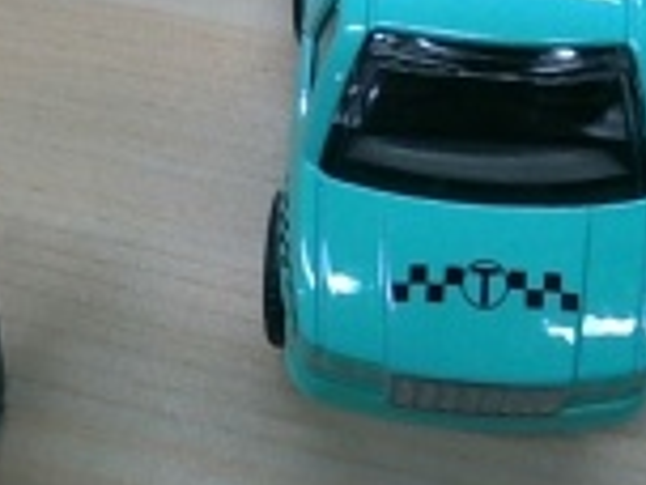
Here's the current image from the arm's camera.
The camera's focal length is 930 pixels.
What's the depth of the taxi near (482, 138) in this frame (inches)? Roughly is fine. 3 in
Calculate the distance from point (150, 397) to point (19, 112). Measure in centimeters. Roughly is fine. 4 cm
